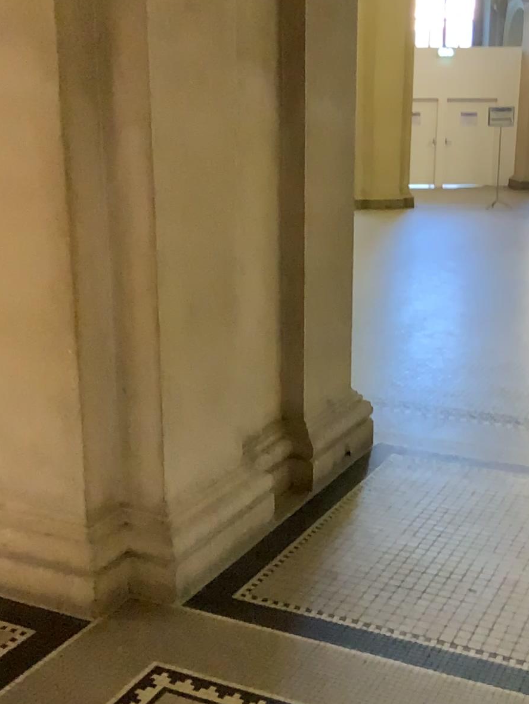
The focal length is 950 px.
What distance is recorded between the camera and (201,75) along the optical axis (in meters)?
3.13

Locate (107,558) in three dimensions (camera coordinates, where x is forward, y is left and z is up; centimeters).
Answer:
(314, 51, -68)

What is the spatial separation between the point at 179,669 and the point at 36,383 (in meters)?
1.01

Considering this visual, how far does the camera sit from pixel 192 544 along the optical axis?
326 cm

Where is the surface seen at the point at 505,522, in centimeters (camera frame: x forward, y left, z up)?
(372, -96, -68)

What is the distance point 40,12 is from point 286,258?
5.04 feet

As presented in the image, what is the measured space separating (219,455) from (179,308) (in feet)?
2.11

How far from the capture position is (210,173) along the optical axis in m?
3.25

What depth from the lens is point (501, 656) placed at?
9.14 feet

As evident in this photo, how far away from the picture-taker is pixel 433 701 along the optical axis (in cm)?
257

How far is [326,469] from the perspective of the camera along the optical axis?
4.11 meters

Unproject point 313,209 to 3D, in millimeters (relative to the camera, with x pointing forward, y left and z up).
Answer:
(3996, -207, 601)

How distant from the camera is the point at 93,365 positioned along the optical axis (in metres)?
3.08

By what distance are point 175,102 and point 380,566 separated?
5.74 ft

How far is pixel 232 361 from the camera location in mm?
3594

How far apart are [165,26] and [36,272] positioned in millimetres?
853

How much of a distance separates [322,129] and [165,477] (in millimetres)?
1656

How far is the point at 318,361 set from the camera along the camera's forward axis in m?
4.15
